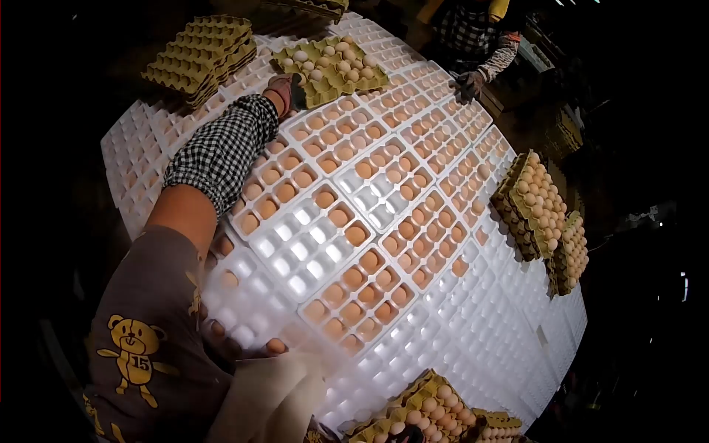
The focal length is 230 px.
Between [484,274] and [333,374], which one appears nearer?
[333,374]

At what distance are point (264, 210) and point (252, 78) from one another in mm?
425

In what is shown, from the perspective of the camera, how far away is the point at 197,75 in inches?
16.09

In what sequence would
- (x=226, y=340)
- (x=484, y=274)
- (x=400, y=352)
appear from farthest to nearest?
(x=484, y=274)
(x=400, y=352)
(x=226, y=340)

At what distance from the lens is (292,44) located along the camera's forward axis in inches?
23.82

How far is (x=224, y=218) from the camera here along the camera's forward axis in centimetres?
48.4

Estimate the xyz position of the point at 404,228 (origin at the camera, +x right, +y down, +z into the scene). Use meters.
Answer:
(0.137, 0.017, 0.563)

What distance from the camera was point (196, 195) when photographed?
0.596 feet

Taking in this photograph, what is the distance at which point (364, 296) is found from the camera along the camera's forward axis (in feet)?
1.701

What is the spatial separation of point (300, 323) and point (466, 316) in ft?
1.471

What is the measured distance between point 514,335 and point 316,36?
1320 millimetres

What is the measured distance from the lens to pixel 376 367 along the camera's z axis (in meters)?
0.465

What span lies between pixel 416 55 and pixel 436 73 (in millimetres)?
127

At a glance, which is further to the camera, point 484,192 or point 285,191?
point 484,192

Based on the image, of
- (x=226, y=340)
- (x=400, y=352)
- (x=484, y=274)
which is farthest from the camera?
(x=484, y=274)

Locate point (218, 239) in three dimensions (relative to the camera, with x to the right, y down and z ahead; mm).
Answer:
(-302, 42, 459)

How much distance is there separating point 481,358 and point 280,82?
0.899m

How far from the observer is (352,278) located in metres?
0.521

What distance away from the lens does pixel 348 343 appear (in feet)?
1.611

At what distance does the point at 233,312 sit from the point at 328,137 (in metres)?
0.502

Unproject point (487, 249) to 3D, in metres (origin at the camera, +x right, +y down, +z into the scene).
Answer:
(0.426, 0.087, 0.602)

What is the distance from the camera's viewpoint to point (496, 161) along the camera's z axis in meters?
0.688

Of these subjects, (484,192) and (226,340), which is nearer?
(226,340)
